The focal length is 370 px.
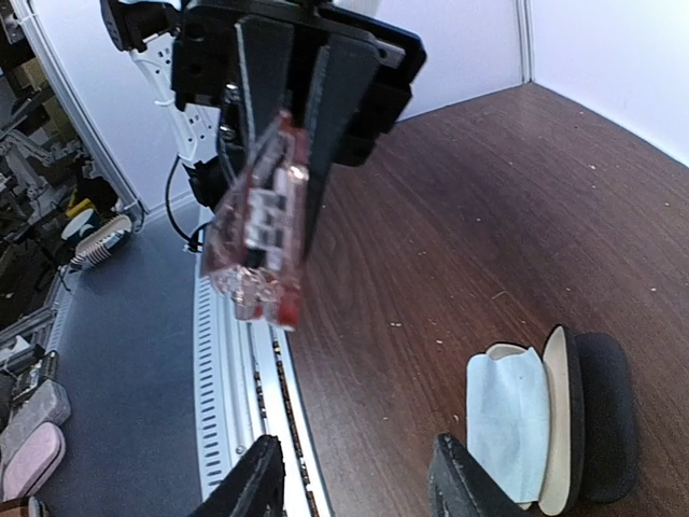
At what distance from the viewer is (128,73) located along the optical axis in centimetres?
56.6

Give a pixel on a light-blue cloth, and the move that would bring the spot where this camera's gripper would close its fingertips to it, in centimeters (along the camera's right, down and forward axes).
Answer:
[501, 414], offset (12.7, 8.0, 18.2)

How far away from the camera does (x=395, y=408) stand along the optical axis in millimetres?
328

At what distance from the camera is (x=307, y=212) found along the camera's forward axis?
10.1cm

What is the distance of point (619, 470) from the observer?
0.196m

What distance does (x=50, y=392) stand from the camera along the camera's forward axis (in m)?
0.393

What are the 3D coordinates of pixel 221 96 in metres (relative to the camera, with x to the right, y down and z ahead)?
(-0.054, -0.067, 0.137)

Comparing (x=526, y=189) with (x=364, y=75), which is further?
(x=526, y=189)

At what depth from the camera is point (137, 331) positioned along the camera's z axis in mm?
491

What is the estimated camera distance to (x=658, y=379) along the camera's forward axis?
0.837ft

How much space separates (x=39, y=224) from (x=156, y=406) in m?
1.132

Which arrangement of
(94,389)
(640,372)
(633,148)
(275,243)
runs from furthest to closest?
(633,148) → (94,389) → (640,372) → (275,243)

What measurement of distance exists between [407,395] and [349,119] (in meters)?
0.293

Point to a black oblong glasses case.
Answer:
(598, 414)

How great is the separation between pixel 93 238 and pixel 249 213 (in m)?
0.816

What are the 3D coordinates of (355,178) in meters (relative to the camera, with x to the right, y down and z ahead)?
(0.010, -0.135, 0.627)

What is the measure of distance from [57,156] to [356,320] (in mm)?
1217

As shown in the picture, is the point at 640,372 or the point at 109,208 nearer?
the point at 640,372

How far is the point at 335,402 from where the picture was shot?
348mm
